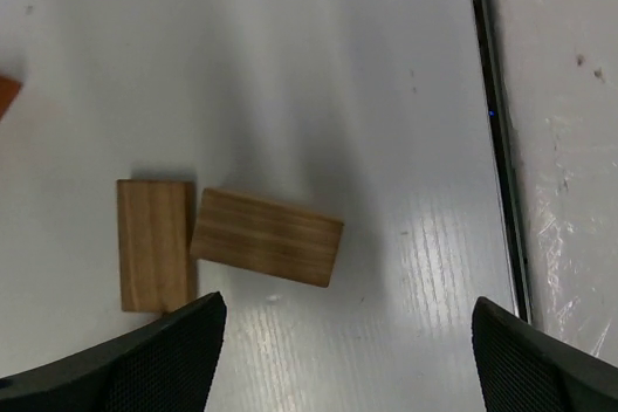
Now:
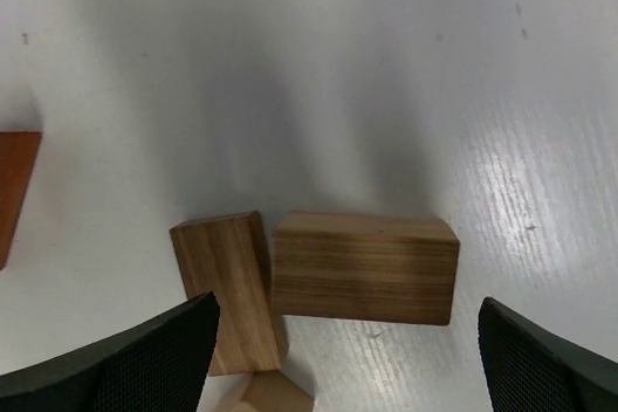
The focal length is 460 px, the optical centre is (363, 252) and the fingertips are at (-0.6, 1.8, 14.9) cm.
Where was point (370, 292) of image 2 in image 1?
[270, 251]
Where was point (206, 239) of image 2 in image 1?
[146, 193]
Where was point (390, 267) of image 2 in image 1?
[288, 233]
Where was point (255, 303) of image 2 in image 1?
[176, 252]
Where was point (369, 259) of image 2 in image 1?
[273, 224]
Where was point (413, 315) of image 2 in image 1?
[301, 275]
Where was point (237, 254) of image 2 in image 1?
[169, 209]
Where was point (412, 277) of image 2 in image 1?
[304, 244]
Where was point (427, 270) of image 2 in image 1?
[316, 241]
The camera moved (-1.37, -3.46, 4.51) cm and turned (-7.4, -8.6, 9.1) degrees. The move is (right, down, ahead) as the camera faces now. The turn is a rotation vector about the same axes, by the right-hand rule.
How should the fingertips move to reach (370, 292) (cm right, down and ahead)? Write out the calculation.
In image 1: (270, 251)
Lens distortion: small
Without the rotation = (270, 251) rotated by (7.4, 8.6, -9.1) degrees = (336, 201)
Disparity in y = 201 − 292 = -91 px
Pixels from centre = 201 − 252 = -51 px
Depth = (focal length × move down − pixels from centre × move ahead) / disparity = (460 × (-3.46) − (-51) × 4.51) / (-91) = (-1591.6 − (-230.01)) / (-91) = -1361.59 / (-91) = 15.0 cm
Right of the camera = (x − centre x) × depth / focal length = (370 − 363) × 15.0 / 460 = 0.2 cm
Down from the camera = (y − centre y) × depth / focal length = (292 − 252) × 15.0 / 460 = 1.3 cm
From the fingertips = (right, down, depth) − fingertips = (0.2, 1.3, 15.0) − (-0.6, 1.8, 14.9) = (0.8, -0.5, 0.1) cm
Between the fingers? yes
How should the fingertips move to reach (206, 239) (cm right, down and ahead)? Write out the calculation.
In image 1: (146, 193)
Lens distortion: small
Without the rotation = (146, 193) rotated by (7.4, 8.6, -9.1) degrees = (211, 166)
Disparity in y = 166 − 239 = -73 px
Pixels from centre = 166 − 252 = -86 px
Depth = (focal length × move down − pixels from centre × move ahead) / disparity = (460 × (-3.46) − (-86) × 4.51) / (-73) = (-1591.6 − (-387.86)) / (-73) = -1203.74 / (-73) = 16.5 cm
Right of the camera = (x − centre x) × depth / focal length = (206 − 363) × 16.5 / 460 = -5.6 cm
Down from the camera = (y − centre y) × depth / focal length = (239 − 252) × 16.5 / 460 = -0.5 cm
From the fingertips = (right, down, depth) − fingertips = (-5.6, -0.5, 16.5) − (-0.6, 1.8, 14.9) = (-5.0, -2.3, 1.6) cm
Between the fingers? no
